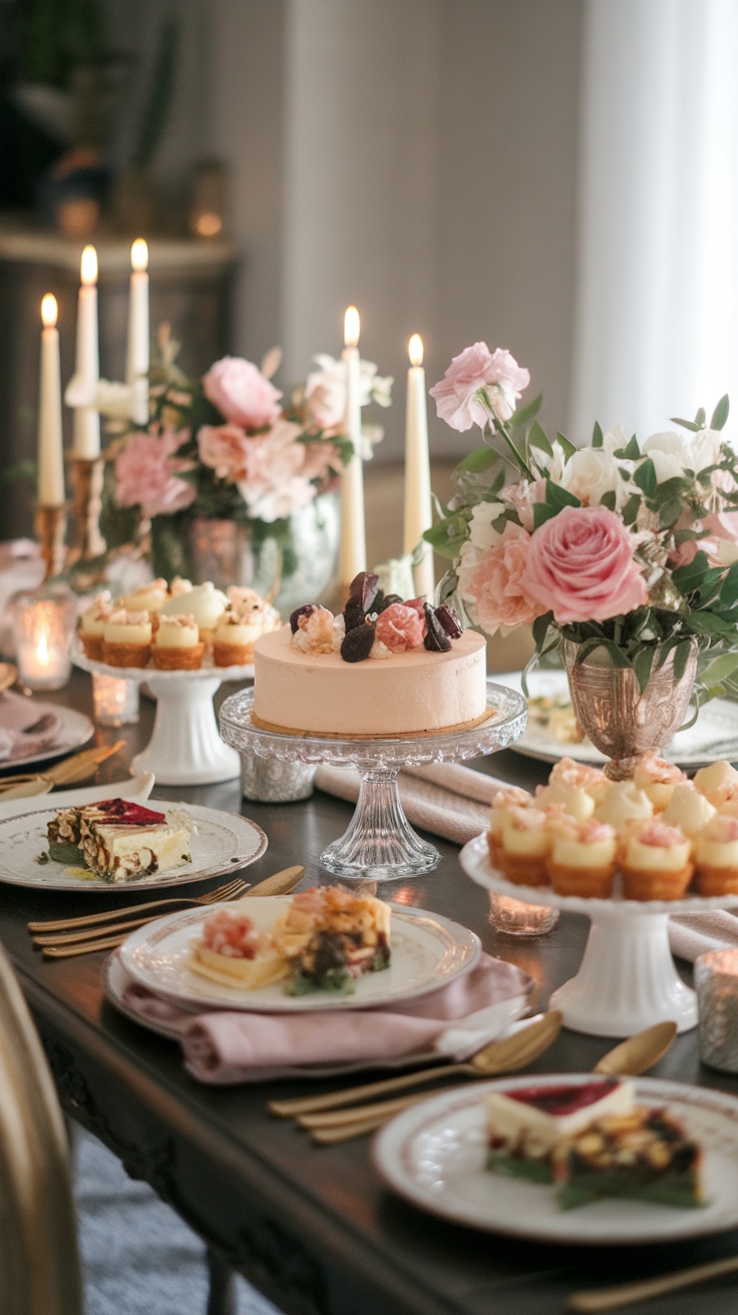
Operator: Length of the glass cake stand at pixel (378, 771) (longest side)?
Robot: 22 cm.
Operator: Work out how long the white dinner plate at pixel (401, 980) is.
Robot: 23 cm.
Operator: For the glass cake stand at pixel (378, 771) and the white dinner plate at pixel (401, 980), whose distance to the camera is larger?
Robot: The glass cake stand.
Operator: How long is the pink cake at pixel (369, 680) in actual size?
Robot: 17 cm.
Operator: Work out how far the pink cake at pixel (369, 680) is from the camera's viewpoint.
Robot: 174 cm.
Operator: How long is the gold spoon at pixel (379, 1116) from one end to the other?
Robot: 23 cm.
